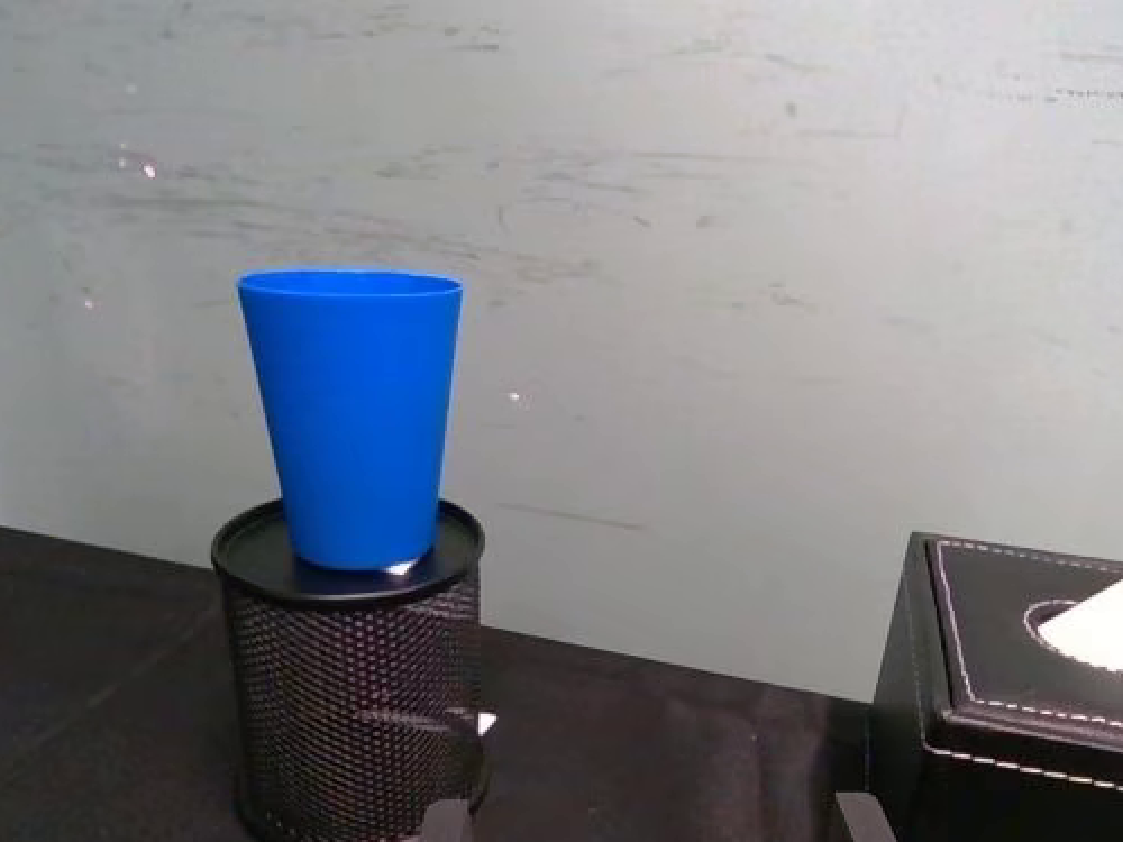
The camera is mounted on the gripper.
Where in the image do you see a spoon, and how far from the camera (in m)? This photo doesn't show any spoon.
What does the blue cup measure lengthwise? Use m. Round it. 0.09 metres.
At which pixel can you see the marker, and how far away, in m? I don't see the marker anywhere in the frame.
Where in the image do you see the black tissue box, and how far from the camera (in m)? (x=1083, y=764), 0.21 metres
